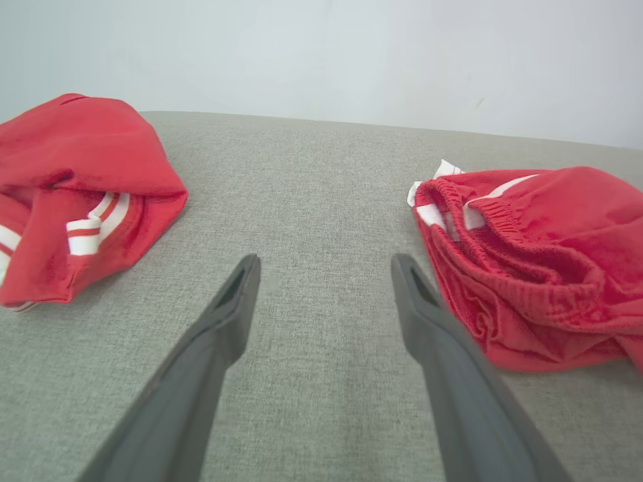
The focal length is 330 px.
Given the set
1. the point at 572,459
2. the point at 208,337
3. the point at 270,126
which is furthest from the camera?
the point at 270,126

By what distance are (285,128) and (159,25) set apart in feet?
1.152

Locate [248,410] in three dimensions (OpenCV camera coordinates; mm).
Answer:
(-34, 79, 147)

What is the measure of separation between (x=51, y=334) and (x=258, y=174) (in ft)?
0.610

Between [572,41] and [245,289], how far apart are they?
0.689m

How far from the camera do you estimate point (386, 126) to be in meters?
0.412

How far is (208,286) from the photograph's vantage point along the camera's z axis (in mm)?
193

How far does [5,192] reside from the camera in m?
0.195

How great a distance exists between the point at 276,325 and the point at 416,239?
0.381 ft

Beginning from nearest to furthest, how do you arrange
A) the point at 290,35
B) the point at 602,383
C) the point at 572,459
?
the point at 572,459
the point at 602,383
the point at 290,35

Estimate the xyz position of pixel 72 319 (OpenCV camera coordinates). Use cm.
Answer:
(-13.8, 4.3, 17.3)

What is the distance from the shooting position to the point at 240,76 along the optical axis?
57.9 centimetres

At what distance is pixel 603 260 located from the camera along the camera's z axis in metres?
0.159

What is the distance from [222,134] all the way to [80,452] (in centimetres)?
31.3

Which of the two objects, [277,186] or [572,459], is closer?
[572,459]

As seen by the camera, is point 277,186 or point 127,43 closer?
point 277,186

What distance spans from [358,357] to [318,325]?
27 millimetres

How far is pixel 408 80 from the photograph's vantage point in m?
0.568

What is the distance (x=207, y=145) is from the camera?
1.110 ft

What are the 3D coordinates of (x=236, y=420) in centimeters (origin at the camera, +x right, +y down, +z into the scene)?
(-3.9, 8.3, 14.4)

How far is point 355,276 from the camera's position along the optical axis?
0.203 meters

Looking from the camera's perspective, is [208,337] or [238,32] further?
[238,32]

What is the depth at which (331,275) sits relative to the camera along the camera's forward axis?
203mm
